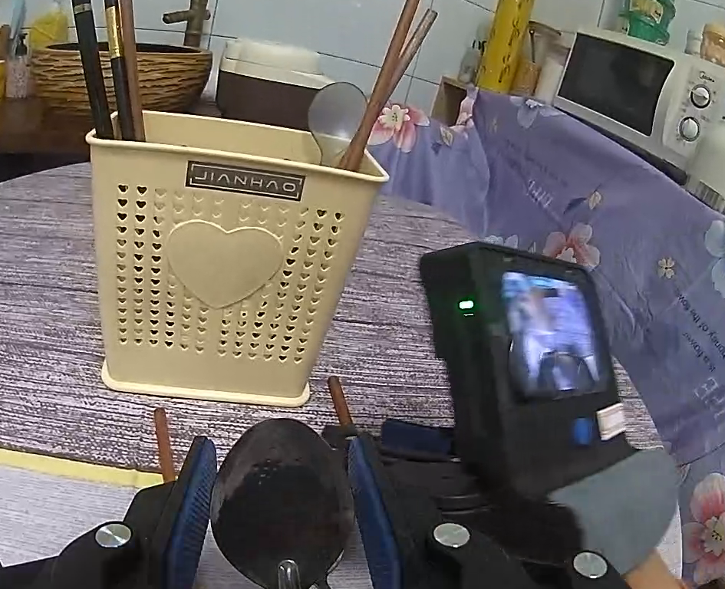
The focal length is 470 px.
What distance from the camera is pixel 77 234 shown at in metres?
0.384

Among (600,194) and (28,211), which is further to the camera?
(600,194)

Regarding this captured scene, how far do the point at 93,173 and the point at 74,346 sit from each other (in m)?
0.143

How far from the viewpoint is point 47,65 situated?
634 mm

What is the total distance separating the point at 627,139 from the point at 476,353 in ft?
3.200

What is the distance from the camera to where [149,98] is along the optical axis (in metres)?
0.736

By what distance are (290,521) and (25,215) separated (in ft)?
1.494

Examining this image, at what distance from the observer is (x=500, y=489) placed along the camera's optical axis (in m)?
0.126

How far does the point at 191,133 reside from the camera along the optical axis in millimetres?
241

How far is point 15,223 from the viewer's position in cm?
37.0

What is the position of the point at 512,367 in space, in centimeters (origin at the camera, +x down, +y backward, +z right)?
(2.1, -13.8, 4.6)

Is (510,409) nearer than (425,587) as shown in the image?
No

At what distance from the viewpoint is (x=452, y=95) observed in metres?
1.323

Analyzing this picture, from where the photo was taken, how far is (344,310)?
402 millimetres

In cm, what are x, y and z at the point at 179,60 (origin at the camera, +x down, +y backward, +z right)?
(-43.3, -73.5, -31.2)

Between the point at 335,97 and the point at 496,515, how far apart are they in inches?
8.72

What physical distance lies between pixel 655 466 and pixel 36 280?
0.410 m

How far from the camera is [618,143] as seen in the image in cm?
89.2

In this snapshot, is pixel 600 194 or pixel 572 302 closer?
pixel 572 302

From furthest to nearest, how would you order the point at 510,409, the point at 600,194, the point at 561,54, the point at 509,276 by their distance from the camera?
the point at 561,54 → the point at 600,194 → the point at 509,276 → the point at 510,409

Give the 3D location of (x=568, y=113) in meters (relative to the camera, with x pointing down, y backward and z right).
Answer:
(-0.446, -1.031, 0.524)

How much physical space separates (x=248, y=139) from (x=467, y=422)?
19.6cm

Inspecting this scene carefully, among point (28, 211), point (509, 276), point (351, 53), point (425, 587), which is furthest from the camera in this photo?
point (351, 53)
